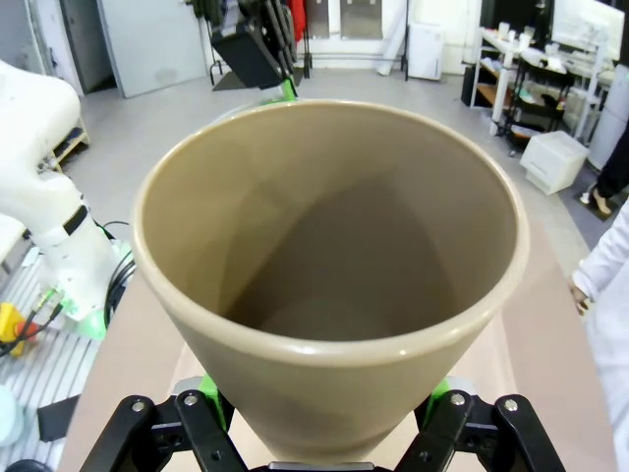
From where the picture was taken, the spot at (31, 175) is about 0.381 metres away.
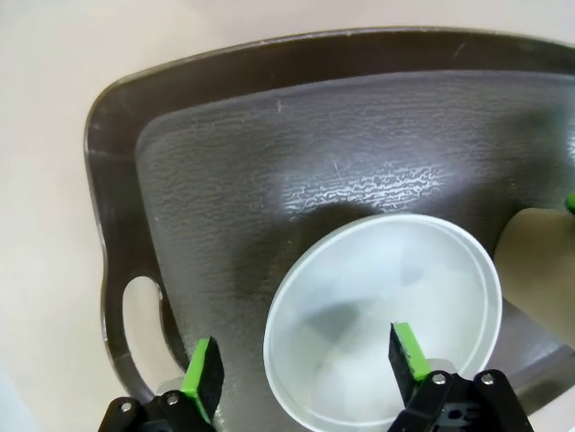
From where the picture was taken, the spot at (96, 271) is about 0.164 metres away.
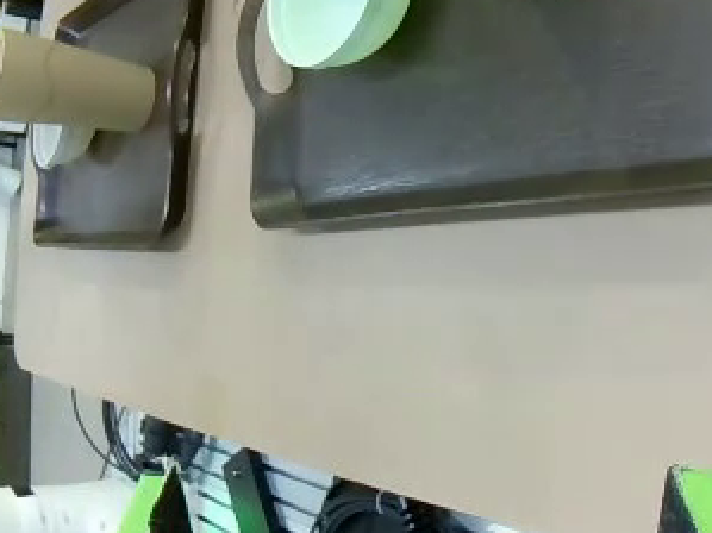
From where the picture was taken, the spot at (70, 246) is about 0.916 metres away.
